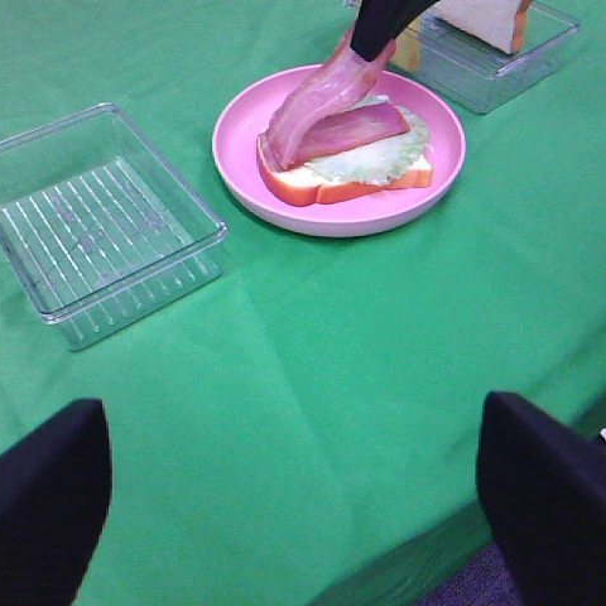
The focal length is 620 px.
<question>Which of the green cloth at x=292, y=409 and the plate at x=374, y=213 sits nearer to my fingertips?</question>
<answer>green cloth</answer>
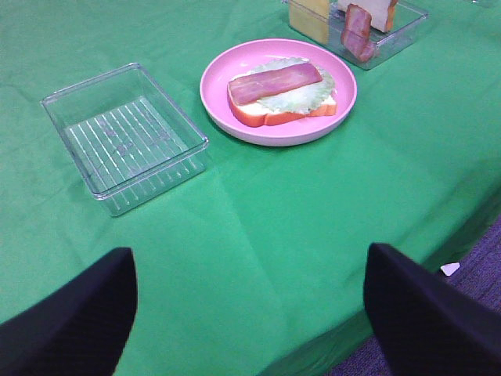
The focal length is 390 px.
<question>Which of the container at x=135, y=146 and the green cloth at x=249, y=252 sits nearer to my fingertips?</question>
<answer>green cloth</answer>
